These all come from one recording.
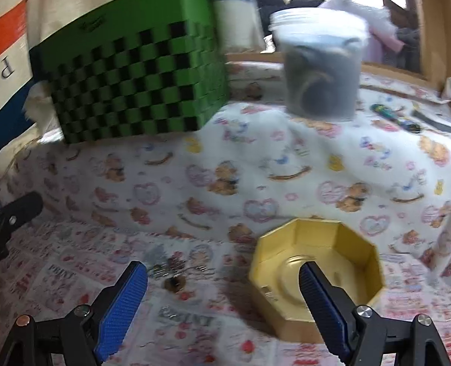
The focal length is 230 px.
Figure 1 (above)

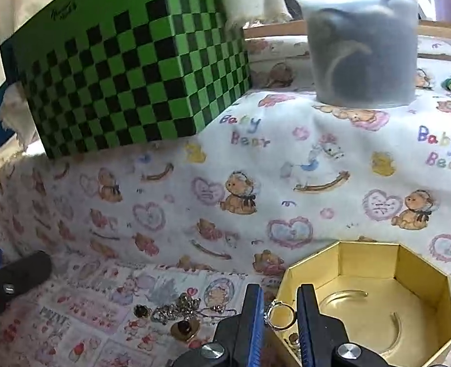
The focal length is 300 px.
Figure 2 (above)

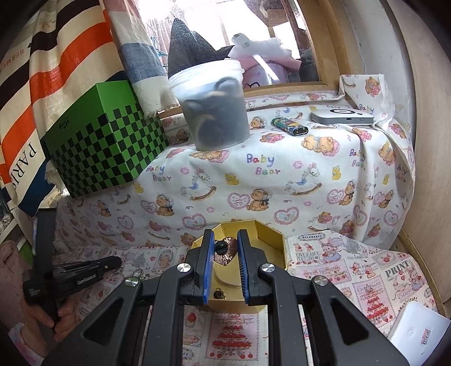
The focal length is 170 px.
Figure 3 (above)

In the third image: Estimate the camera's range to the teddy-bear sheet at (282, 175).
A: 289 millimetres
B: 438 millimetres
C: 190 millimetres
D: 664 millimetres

C

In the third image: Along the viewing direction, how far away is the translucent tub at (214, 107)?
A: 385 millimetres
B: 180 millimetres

B

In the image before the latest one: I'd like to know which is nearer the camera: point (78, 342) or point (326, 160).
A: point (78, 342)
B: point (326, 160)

B

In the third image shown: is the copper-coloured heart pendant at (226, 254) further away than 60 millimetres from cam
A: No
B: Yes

B

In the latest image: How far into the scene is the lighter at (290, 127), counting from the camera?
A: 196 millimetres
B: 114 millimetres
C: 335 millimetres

A

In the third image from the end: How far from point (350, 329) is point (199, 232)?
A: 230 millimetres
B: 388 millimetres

A

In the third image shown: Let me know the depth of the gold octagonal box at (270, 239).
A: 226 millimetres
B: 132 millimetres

A

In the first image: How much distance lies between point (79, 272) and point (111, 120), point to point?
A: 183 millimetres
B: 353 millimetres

A

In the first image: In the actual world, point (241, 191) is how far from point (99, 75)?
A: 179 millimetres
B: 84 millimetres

A

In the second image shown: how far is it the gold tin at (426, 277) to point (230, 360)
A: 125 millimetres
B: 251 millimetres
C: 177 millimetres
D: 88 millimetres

C

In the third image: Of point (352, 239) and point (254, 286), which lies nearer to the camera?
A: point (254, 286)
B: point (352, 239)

A

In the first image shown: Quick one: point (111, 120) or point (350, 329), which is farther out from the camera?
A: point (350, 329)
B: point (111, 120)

B

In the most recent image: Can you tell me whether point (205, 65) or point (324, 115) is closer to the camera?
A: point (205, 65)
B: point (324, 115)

A

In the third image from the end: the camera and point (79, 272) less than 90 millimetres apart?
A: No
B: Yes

A

